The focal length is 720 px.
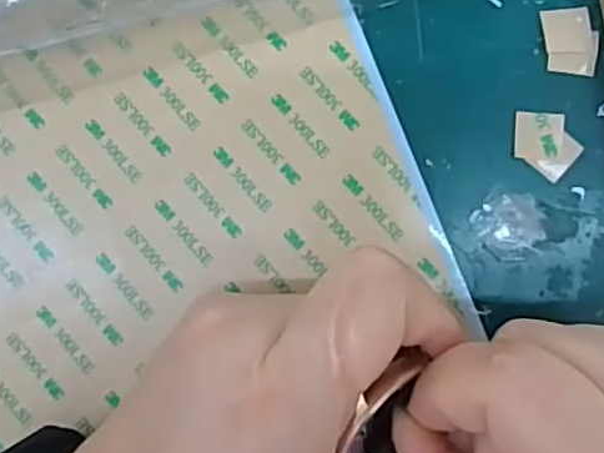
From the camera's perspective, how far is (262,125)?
0.237 metres

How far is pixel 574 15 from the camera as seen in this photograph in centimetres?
23.4

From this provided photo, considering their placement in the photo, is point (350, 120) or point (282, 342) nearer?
point (282, 342)

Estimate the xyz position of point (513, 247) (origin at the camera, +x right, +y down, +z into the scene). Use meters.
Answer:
(0.067, 0.006, 0.236)

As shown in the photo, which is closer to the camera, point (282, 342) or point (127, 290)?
point (282, 342)

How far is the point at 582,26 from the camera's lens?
0.768 ft

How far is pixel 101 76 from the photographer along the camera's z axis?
23.8cm

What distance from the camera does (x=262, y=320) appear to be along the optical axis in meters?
0.174

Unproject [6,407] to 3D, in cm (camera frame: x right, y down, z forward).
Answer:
(-9.7, 5.9, 24.0)

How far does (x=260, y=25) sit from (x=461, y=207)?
0.089 m

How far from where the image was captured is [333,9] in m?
0.235

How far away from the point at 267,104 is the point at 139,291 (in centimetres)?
7.5

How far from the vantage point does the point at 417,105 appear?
0.778ft

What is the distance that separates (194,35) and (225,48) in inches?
0.45

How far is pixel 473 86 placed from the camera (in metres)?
0.237

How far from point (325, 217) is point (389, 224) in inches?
0.83

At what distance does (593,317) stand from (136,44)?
0.173 metres

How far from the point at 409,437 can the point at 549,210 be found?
0.309 ft

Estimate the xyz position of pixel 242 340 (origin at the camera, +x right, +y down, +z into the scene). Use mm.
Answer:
(-14, 26, 173)

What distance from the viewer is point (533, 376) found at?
0.497 feet

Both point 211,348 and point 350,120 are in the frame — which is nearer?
point 211,348
